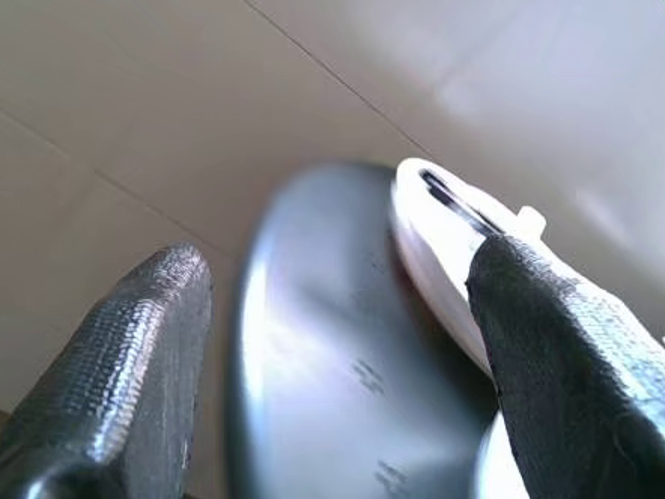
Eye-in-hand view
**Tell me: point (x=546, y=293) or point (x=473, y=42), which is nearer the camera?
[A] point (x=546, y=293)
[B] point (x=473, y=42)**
[A] point (x=546, y=293)

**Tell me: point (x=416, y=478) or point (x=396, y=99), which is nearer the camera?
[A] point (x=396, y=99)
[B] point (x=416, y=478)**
[B] point (x=416, y=478)

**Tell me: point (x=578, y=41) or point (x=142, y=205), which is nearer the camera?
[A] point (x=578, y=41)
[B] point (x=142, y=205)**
[A] point (x=578, y=41)

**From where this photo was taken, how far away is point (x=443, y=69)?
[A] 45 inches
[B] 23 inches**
[B] 23 inches

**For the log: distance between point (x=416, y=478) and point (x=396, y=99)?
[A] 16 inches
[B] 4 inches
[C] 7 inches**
[A] 16 inches

